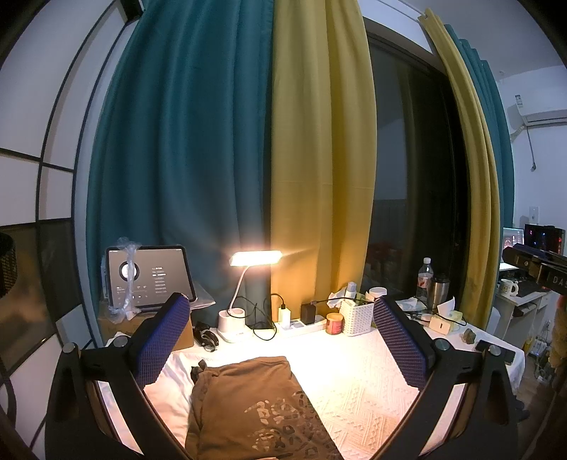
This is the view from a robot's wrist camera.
Could you estimate how far the power strip at (298, 325) is from the camera?
A. 673 millimetres
B. 1460 millimetres
C. 310 millimetres
A
Find the distance between the white textured tablecloth at (358, 386) and the camera.
A. 1920 millimetres
B. 398 millimetres
C. 874 millimetres
B
Please verify whether the lens is less than 220 millimetres from the brown garment at (248, 400).
A. No
B. Yes
A
Which sits closer to the camera, pixel (238, 322) or the lit desk lamp at (255, 258), in this frame?
A. the lit desk lamp at (255, 258)
B. pixel (238, 322)
A
Looking at this photo, is the tablet at (149, 276) or the white basket at (356, 318) farther from where the picture was taken?
A. the white basket
B. the tablet
A
Camera distance of the red jar at (335, 323)?
A. 212 millimetres
B. 447 millimetres
C. 308 millimetres
D. 650 millimetres
D
What's the z-distance of pixel (306, 229) from the camera?
A. 1257 millimetres
B. 645 millimetres
B
For pixel (228, 113) and pixel (343, 134), which is farther from the camera?
A. pixel (343, 134)
B. pixel (228, 113)
A
